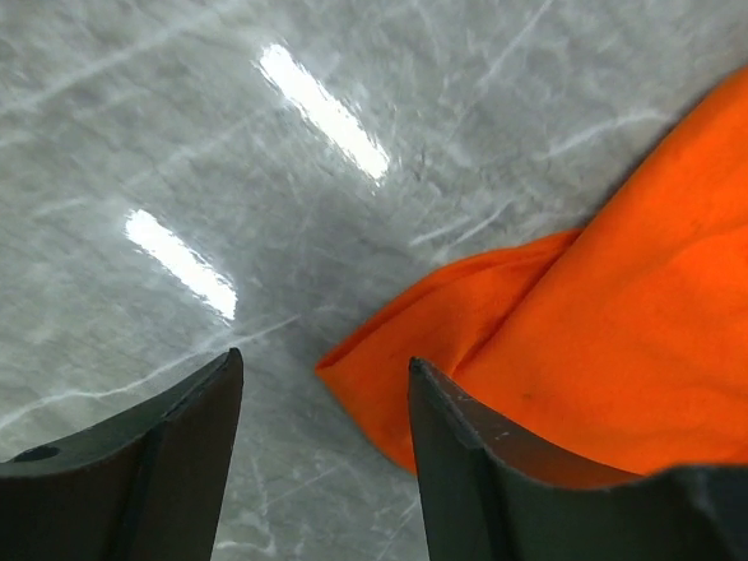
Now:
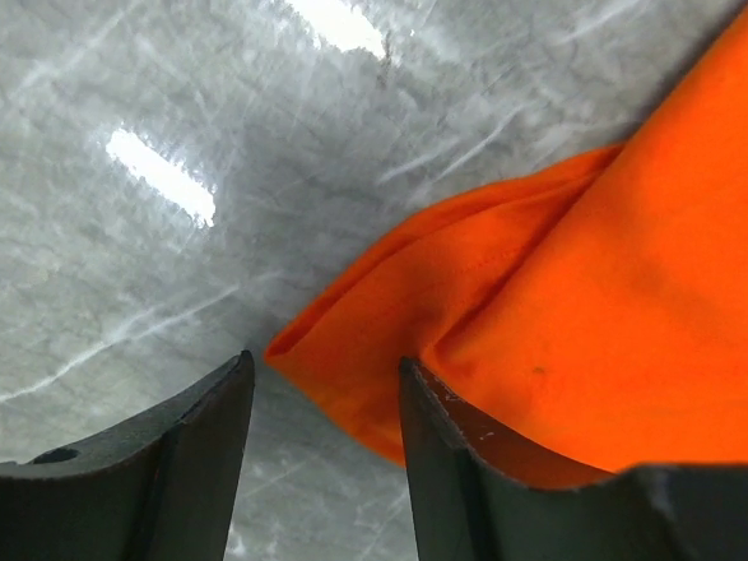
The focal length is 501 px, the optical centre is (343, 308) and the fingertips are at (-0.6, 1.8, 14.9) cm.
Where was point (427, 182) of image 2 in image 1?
[446, 247]
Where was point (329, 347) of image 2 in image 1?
[365, 367]
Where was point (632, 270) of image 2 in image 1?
[597, 320]
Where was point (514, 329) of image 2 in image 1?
[507, 362]
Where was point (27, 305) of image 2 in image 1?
[136, 319]
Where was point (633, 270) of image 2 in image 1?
[598, 320]
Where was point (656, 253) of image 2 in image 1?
[614, 307]
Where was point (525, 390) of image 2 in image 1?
[517, 411]
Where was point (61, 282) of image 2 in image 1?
[166, 302]
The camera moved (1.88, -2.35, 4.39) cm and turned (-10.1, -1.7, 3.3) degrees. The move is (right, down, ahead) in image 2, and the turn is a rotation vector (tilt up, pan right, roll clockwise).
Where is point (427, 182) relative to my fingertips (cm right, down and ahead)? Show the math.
In image 1: (446, 247)
Lens distortion: small
Without the rotation = (446, 247) rotated by (10.1, 1.7, -3.3) degrees = (460, 147)
Disparity in y = 147 − 182 = -35 px
Pixels from centre = 147 − 308 = -161 px
Depth = (focal length × move down − pixels from centre × move ahead) ÷ disparity = (501 × (-2.35) − (-161) × 4.39) ÷ (-35) = (-1177.35 − (-706.79)) ÷ (-35) = -470.56 ÷ (-35) = 13.4 cm
Right of the camera = (x − centre x) × depth ÷ focal length = (427 − 343) × 13.4 ÷ 501 = 2.2 cm
Down from the camera = (y − centre y) × depth ÷ focal length = (182 − 308) × 13.4 ÷ 501 = -3.4 cm
Offset = (right, down, depth) − fingertips = (2.2, -3.4, 13.4) − (-0.6, 1.8, 14.9) = (2.8, -5.2, -1.5) cm
Between the fingers? no
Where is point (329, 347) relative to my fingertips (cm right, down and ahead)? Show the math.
In image 1: (365, 367)
Lens distortion: small
Without the rotation = (365, 367) rotated by (10.1, 1.7, -3.3) degrees = (381, 277)
Disparity in y = 277 − 347 = -70 px
Pixels from centre = 277 − 308 = -31 px
Depth = (focal length × move down − pixels from centre × move ahead) ÷ disparity = (501 × (-2.35) − (-31) × 4.39) ÷ (-70) = (-1177.35 − (-136.09)) ÷ (-70) = -1041.26 ÷ (-70) = 14.9 cm
Right of the camera = (x − centre x) × depth ÷ focal length = (329 − 343) × 14.9 ÷ 501 = -0.4 cm
Down from the camera = (y − centre y) × depth ÷ focal length = (347 − 308) × 14.9 ÷ 501 = 1.2 cm
Offset = (right, down, depth) − fingertips = (-0.4, 1.2, 14.9) − (-0.6, 1.8, 14.9) = (0.2, -0.6, 0.0) cm
Between the fingers? yes
